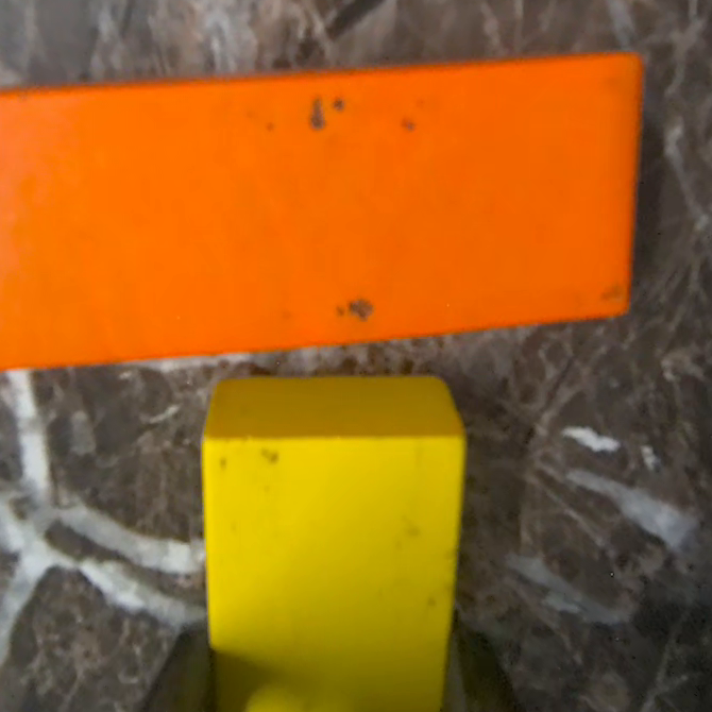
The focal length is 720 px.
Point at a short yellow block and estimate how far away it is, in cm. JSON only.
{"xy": [336, 458], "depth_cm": 8.0}
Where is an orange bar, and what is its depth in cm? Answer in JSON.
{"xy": [172, 219], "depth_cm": 7.7}
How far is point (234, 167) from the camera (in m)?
0.076
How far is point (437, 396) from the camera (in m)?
0.087
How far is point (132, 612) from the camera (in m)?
0.107
